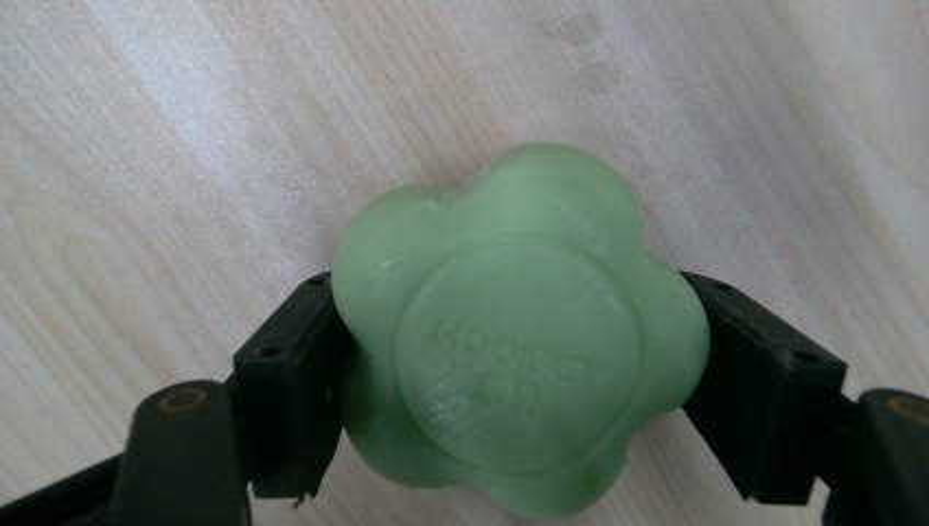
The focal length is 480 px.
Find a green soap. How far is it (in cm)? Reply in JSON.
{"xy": [526, 325], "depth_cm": 6.3}
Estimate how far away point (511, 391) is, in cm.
6.4
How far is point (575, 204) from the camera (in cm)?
6.4
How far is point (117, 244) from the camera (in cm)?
10.4
